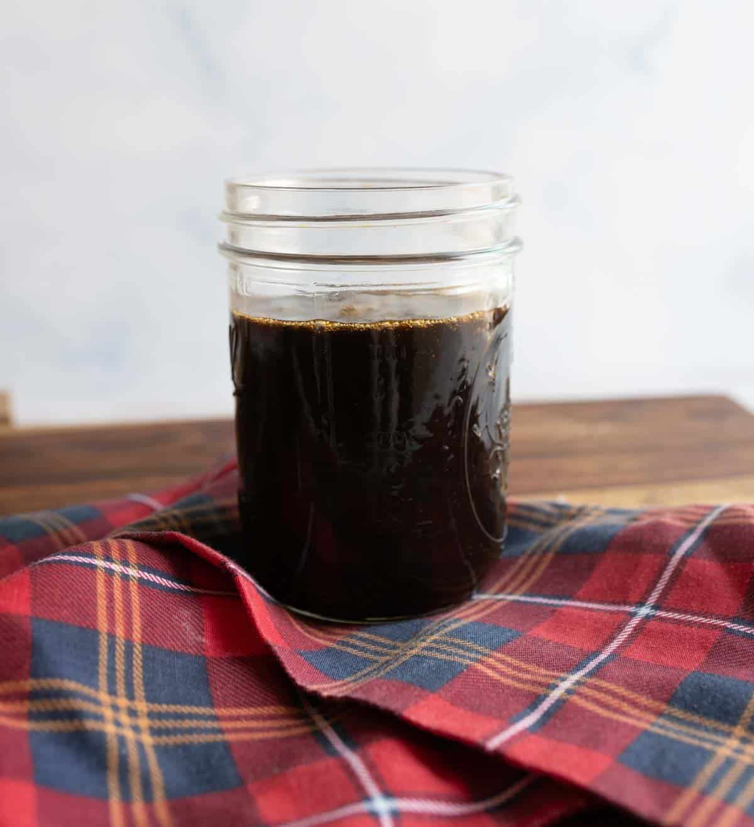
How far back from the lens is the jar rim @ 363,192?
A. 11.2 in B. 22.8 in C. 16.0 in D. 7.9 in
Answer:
C.
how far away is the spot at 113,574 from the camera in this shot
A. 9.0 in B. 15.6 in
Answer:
B.
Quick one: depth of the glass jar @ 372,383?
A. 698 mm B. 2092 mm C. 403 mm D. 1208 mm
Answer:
C.
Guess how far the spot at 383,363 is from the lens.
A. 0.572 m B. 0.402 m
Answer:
B.
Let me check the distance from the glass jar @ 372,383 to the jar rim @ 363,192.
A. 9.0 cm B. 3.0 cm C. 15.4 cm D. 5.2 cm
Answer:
D.
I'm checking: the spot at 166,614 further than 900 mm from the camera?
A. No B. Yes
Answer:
A.
